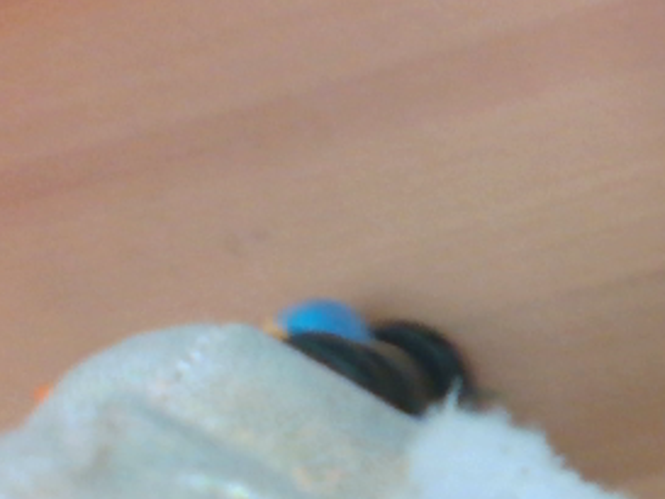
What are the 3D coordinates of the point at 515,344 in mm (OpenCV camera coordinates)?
(40, 21, 319)

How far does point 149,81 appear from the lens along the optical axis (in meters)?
0.34

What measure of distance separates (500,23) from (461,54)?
0.01 metres

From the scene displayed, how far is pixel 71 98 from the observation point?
1.130 ft

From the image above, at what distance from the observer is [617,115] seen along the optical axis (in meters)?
0.32

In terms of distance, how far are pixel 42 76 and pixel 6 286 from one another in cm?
4.8

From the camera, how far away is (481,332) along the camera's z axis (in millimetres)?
321

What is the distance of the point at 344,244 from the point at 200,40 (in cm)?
5.6

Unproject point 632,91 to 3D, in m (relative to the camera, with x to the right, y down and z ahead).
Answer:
(0.065, -0.034, 0.319)

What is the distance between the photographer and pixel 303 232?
33.2cm

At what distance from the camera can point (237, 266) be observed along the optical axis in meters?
0.33

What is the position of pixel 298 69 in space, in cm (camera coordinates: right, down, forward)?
(-0.7, -4.0, 33.4)

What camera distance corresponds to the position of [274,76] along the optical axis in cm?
33.5

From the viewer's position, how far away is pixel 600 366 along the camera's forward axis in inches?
12.42

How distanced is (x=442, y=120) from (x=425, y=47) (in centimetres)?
1.6

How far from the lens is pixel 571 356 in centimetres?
31.7

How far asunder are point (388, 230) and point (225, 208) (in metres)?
0.04
